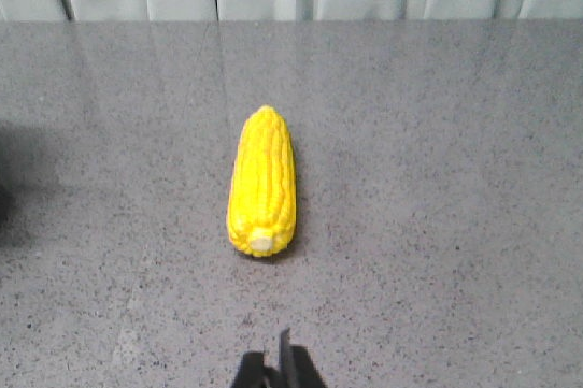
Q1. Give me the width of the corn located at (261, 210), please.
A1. Roughly 4.7 cm

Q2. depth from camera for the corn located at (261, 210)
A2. Roughly 36.9 cm

